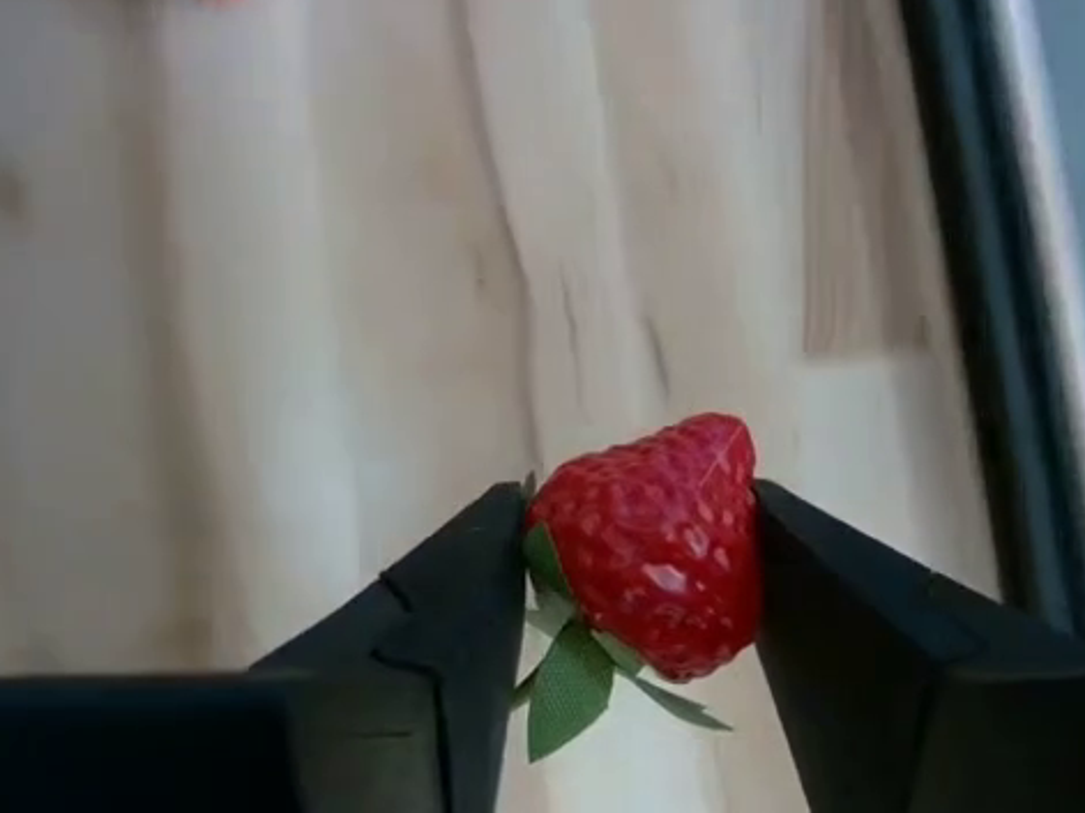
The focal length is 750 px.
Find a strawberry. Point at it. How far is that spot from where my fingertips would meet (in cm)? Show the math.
Where the fingertips would meet: at (650, 524), depth ≈ 10.9 cm
Strawberry: at (643, 505), depth ≈ 9.2 cm
Ahead = object depth - fingertip depth = 9.2 - 10.9 = -1.7 cm
Right of the fingertips ≈ -0.2 cm
Down from the fingertips ≈ -0.5 cm
Distance = √(ahead² + right² + down²) = √((-1.7)² + (-0.2)² + (-0.5)²) = 1.8 cm
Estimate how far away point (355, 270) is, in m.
0.221
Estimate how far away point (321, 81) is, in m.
0.225
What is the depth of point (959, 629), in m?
0.064
